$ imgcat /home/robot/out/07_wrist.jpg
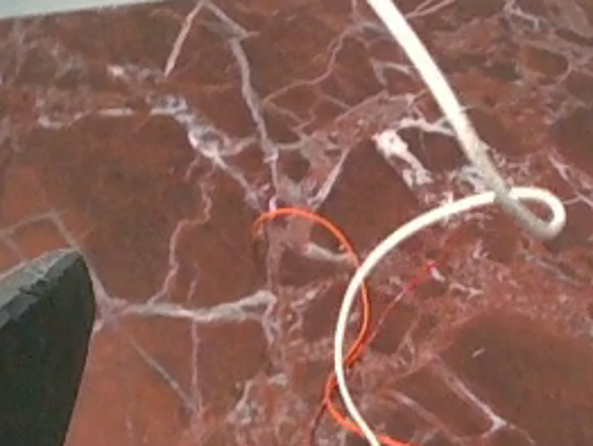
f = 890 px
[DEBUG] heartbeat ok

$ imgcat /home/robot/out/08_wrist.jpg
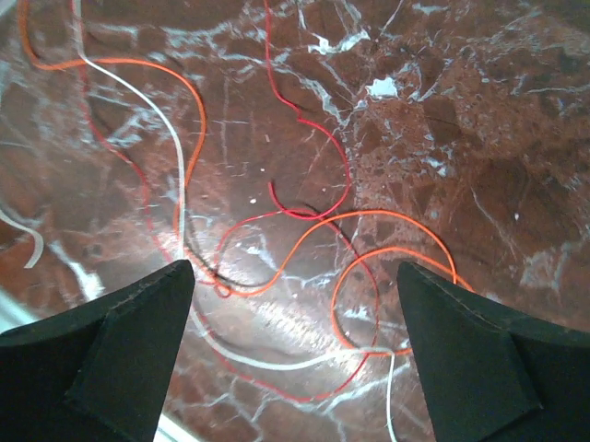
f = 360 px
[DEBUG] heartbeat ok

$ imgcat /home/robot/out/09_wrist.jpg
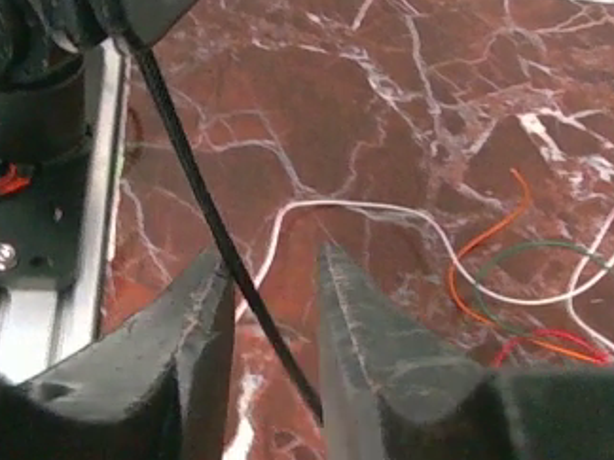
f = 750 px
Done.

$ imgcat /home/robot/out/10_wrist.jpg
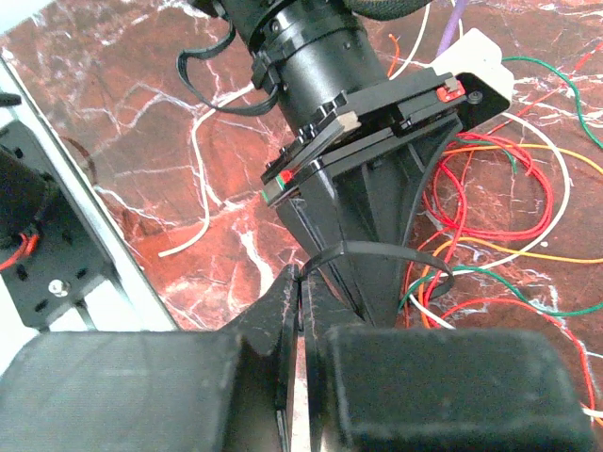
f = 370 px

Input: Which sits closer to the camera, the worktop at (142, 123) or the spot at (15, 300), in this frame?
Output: spot at (15, 300)
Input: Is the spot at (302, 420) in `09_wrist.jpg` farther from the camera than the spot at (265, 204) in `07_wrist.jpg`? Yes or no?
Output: no
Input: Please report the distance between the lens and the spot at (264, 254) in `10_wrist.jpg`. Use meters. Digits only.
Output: 0.251
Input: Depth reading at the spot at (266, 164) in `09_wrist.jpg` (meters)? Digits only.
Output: 0.454
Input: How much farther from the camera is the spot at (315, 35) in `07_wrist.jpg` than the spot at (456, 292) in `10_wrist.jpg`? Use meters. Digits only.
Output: 0.392
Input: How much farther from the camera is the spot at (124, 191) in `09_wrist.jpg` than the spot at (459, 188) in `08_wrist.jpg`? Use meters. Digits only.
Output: 0.173
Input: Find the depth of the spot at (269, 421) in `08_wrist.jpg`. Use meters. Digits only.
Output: 0.295
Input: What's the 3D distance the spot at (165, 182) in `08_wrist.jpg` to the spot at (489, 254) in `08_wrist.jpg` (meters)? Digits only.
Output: 0.246
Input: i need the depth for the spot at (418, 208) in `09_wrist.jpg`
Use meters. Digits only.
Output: 0.453
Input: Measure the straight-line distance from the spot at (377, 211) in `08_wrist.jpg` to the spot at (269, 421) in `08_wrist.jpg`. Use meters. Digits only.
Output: 0.193
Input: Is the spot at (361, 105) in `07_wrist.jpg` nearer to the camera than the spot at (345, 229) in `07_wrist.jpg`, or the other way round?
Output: spot at (345, 229) in `07_wrist.jpg`
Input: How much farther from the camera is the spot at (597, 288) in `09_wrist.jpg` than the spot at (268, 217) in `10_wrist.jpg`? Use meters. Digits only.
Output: 0.177
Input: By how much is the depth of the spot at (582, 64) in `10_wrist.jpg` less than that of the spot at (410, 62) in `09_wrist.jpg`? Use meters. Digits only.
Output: 0.291
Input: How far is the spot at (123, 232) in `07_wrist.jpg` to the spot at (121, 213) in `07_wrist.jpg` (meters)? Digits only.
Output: 0.014
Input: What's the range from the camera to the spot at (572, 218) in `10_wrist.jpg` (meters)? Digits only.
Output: 0.225
